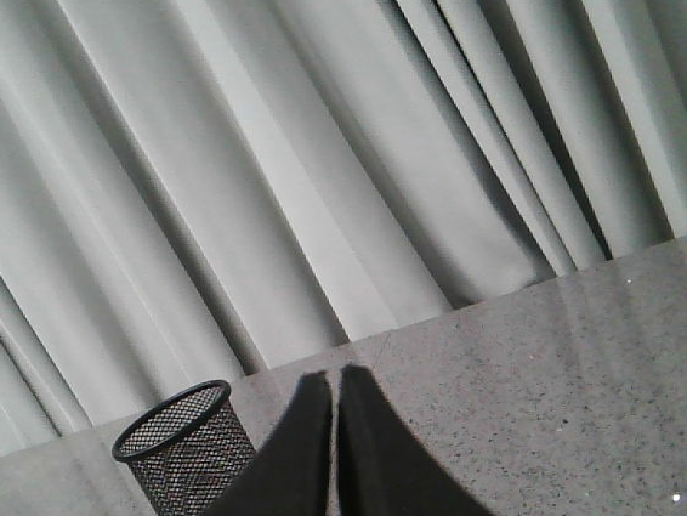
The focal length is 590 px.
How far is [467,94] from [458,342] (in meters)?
0.244

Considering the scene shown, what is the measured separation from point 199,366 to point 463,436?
1.458ft

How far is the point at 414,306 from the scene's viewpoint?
65.9cm

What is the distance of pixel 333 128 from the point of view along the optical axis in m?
0.644

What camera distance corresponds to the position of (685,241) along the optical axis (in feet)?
1.796

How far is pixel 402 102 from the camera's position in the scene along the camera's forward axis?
0.628 metres

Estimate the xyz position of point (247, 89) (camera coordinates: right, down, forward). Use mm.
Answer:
(-102, -179, 628)

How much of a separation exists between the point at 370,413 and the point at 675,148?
0.571 meters

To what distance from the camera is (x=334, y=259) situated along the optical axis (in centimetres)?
67.0

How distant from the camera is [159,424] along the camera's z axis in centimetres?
45.0

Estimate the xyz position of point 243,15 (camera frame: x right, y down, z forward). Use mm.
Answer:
(-103, -249, 611)

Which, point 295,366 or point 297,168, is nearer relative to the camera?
point 297,168

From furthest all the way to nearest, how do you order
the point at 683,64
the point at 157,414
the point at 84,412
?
1. the point at 84,412
2. the point at 683,64
3. the point at 157,414

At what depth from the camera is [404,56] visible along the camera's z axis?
0.607m

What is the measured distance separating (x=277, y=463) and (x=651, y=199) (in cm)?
61.2

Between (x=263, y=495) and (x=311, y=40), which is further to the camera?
(x=311, y=40)

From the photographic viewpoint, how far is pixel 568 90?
0.579 metres

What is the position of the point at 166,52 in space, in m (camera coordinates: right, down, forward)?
(-0.198, -0.230, 0.666)

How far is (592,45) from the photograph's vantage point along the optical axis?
57.3 cm

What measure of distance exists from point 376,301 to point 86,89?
433mm

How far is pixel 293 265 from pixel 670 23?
452 millimetres

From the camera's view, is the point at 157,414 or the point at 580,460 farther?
the point at 157,414

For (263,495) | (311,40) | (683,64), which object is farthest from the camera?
(311,40)
